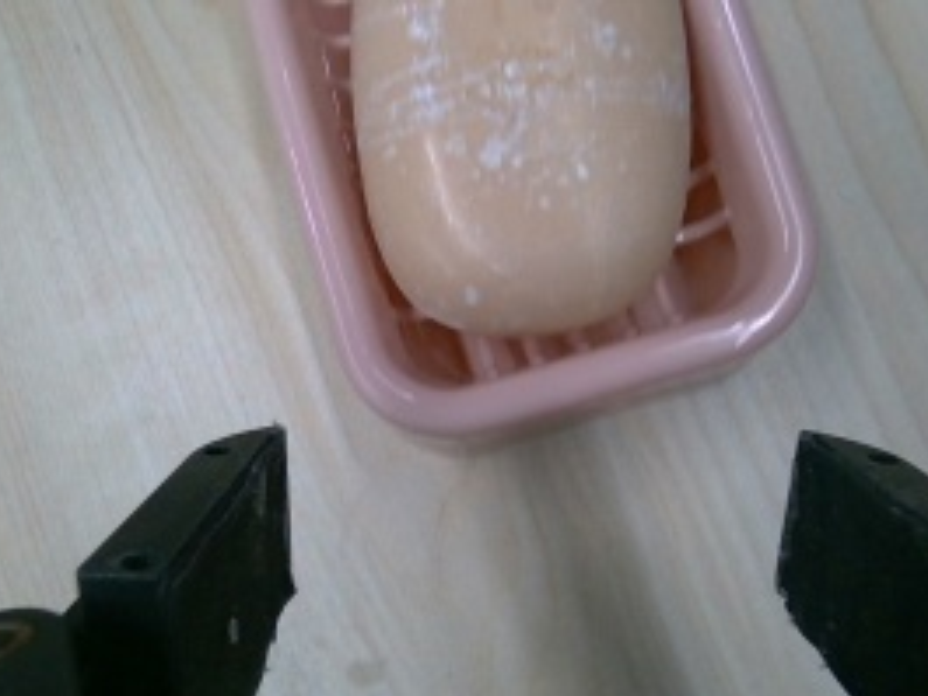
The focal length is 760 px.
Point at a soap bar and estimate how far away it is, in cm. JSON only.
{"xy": [520, 96], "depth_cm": 12.2}
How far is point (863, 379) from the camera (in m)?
0.157
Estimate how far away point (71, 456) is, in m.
0.169
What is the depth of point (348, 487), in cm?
16.4
